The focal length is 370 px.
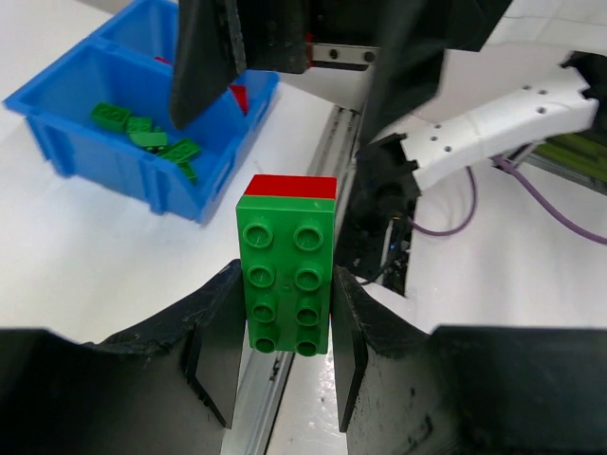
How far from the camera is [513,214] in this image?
26.75 inches

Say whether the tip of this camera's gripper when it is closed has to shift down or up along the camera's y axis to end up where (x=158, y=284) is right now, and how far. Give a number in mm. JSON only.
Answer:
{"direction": "down", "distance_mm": 49}

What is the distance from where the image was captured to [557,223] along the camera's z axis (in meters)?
0.698

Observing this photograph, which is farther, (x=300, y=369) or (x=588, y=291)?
(x=588, y=291)

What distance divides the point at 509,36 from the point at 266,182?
0.277m

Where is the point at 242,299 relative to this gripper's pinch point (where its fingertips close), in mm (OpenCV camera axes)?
(-15, 7, -20)

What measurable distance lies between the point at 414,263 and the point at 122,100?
50.1 cm

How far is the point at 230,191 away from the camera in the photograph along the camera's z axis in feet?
1.813

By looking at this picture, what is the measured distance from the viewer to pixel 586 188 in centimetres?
77.8

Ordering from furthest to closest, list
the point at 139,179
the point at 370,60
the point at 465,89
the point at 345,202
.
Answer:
the point at 465,89 → the point at 345,202 → the point at 139,179 → the point at 370,60

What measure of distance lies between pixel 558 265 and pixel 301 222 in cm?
68.7

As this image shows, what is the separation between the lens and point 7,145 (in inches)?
19.74

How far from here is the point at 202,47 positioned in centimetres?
18.0

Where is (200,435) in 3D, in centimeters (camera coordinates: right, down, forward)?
(-2.3, 4.5, 8.2)

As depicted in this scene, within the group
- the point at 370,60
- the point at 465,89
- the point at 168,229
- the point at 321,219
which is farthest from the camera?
the point at 465,89

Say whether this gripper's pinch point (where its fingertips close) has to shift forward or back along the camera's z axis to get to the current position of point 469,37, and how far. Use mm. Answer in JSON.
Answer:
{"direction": "forward", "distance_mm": 118}

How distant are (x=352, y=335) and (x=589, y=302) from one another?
71.4 centimetres

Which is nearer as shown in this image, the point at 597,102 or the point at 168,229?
the point at 597,102

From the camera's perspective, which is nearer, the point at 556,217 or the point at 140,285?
the point at 140,285

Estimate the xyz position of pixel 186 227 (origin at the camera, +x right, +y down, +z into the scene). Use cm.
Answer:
(-15.9, -0.5, 50.4)

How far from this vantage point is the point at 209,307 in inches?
3.76

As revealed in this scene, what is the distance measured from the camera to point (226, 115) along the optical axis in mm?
513

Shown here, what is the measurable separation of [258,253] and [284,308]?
0.025m

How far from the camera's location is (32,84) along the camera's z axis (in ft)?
1.400

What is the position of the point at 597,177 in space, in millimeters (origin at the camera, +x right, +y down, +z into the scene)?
(640, -116, 803)

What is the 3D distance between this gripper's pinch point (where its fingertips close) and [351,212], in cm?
41.6

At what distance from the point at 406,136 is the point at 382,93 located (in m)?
0.330
